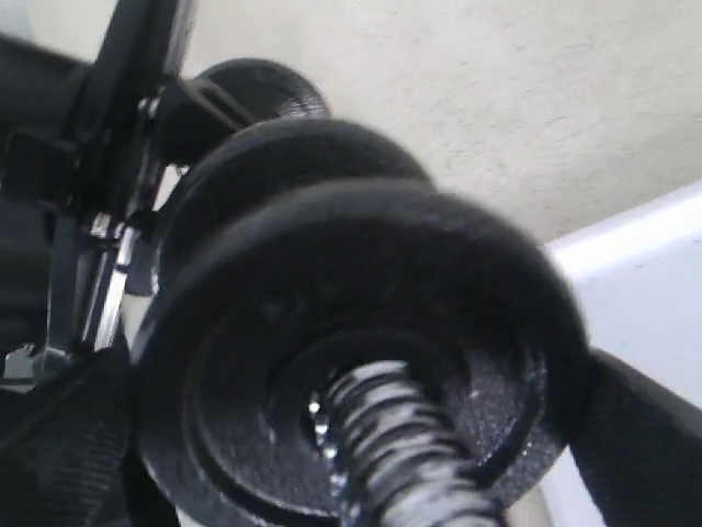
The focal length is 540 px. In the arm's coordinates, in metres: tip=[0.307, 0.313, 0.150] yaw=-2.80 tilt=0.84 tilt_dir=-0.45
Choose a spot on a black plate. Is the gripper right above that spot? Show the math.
Black plate: at (340, 264)
Where the gripper would land: (346, 384)
Gap right in the image ≈ 0.018 m
Gap up in the image ≈ 0.022 m
Image right, in the arm's axes = (cos(yaw), sin(yaw)) = (cos(-2.80), sin(-2.80)) = (-0.942, -0.335)
Image up, in the arm's axes = (-sin(yaw), cos(yaw)) = (0.335, -0.942)
Move = gap right * image right + gap up * image up = 0.018 * (-0.942, -0.335) + 0.022 * (0.335, -0.942) = (-0.010, -0.027) m
Goal = tip + move = (0.307, 0.313) + (-0.010, -0.027) = (0.297, 0.286) m
Length of the move = sqrt((-0.010)^2 + (-0.027)^2) = 0.029 m
Lined up (within 0.02 m)? 0.029 >= 0.02, so no
